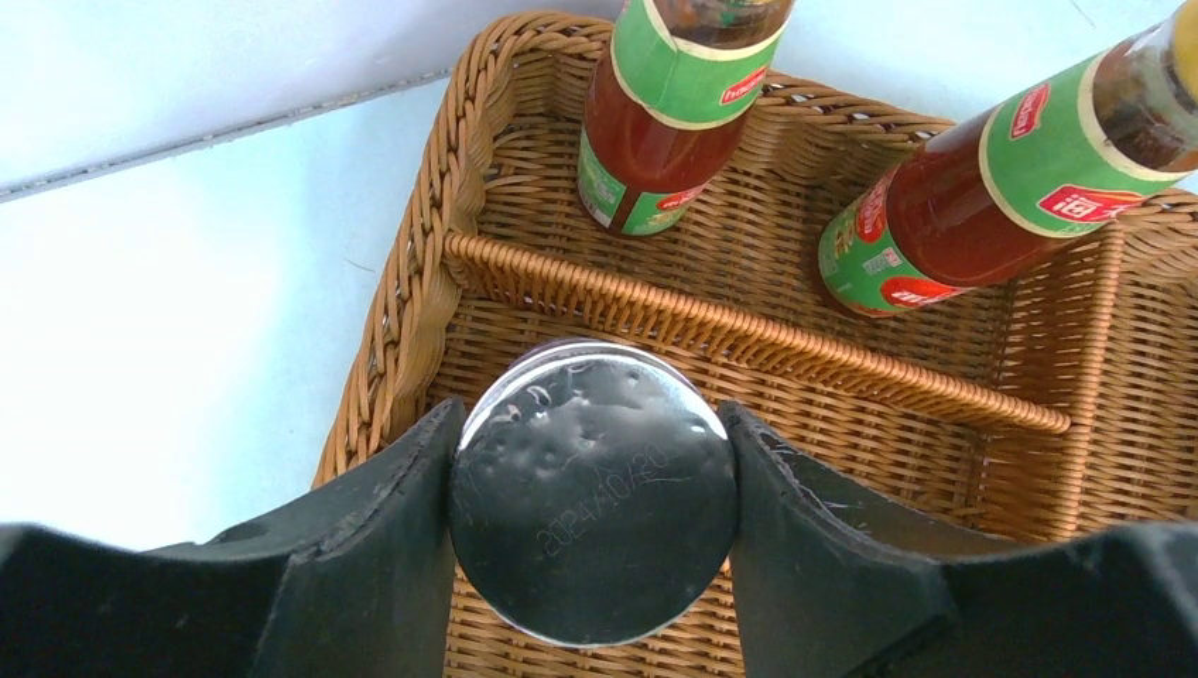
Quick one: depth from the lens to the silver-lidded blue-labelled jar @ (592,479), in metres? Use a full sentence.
The range from the camera to the silver-lidded blue-labelled jar @ (592,479) is 0.113 m.

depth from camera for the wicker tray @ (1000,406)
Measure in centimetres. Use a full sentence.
The wicker tray @ (1000,406) appears at a camera distance of 23.3 cm.

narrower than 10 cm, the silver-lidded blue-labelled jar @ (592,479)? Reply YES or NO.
YES

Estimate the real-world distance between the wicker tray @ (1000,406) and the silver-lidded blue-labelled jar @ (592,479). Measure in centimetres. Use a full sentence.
The real-world distance between the wicker tray @ (1000,406) and the silver-lidded blue-labelled jar @ (592,479) is approximately 19.7 cm.

